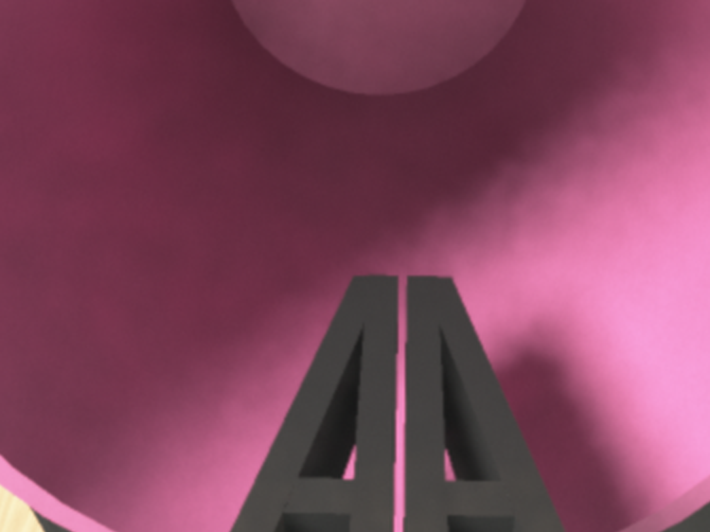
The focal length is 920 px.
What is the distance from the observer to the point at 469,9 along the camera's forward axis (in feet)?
0.509

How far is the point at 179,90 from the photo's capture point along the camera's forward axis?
0.134 metres

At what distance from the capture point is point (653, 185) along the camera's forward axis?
0.355ft

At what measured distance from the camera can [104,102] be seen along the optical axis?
0.114 meters

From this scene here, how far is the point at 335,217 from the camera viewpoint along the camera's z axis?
14.3 centimetres

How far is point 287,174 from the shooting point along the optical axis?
5.74 inches

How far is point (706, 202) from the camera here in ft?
0.317
